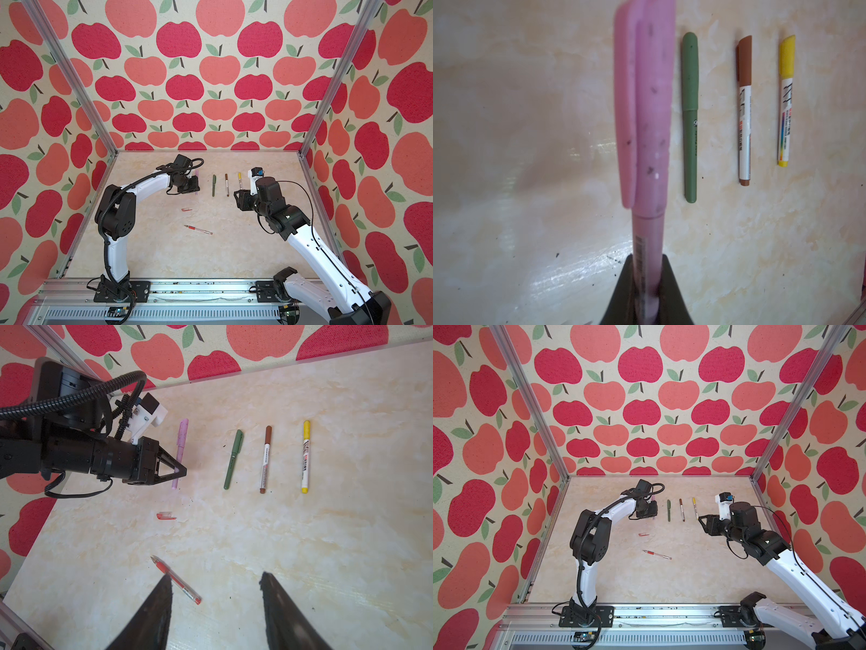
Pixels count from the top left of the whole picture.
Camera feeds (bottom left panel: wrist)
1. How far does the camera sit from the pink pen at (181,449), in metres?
Looks like 0.381 metres.
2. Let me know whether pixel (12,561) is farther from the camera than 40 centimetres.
yep
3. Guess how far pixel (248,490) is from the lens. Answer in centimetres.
36.8 centimetres from the camera.
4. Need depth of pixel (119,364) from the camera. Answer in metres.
Approximately 0.635 metres.
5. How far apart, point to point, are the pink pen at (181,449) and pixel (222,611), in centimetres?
It comes to 29.0 centimetres.
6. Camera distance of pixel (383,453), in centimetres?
It's roughly 30.1 centimetres from the lens.
